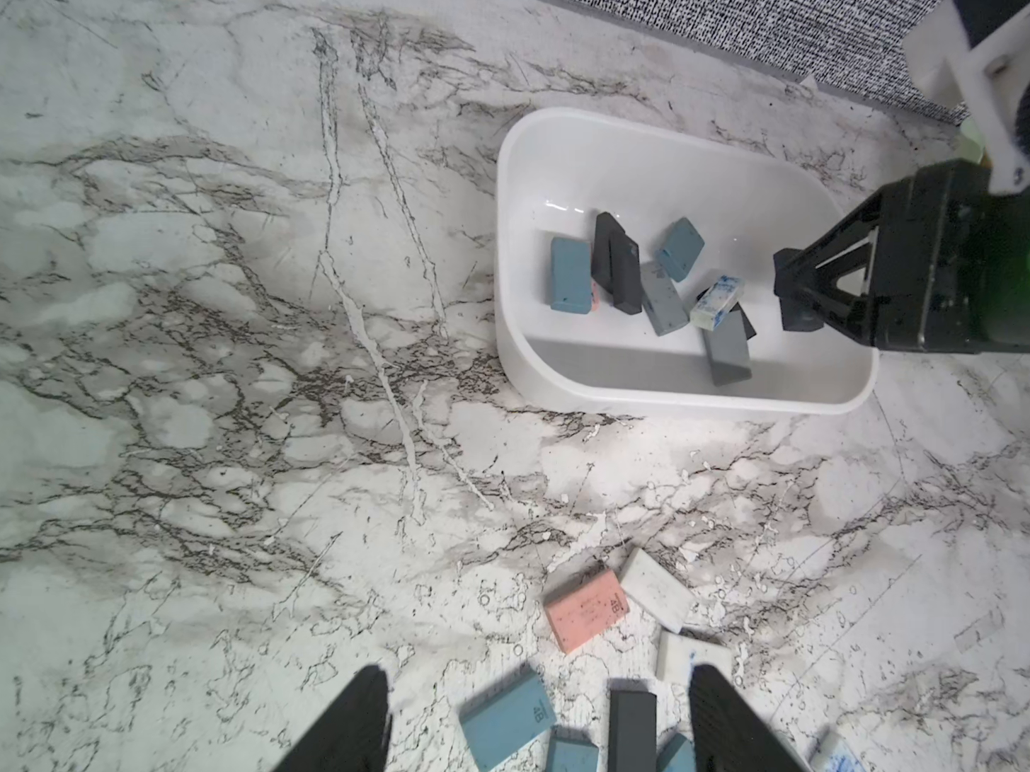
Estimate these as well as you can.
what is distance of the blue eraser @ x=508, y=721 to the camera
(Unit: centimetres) Around 23.3 centimetres.
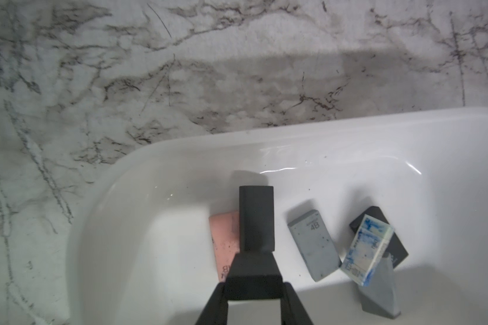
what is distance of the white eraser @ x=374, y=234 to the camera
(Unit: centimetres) Around 13.9 centimetres.
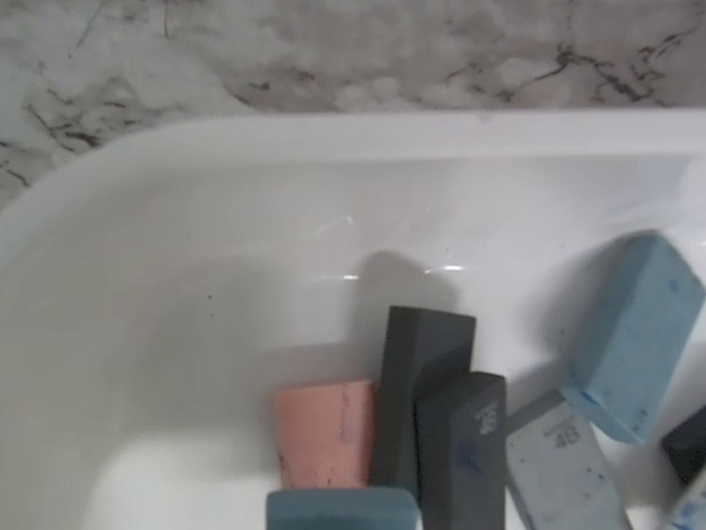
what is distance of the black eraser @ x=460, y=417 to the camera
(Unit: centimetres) Around 11.7 centimetres.
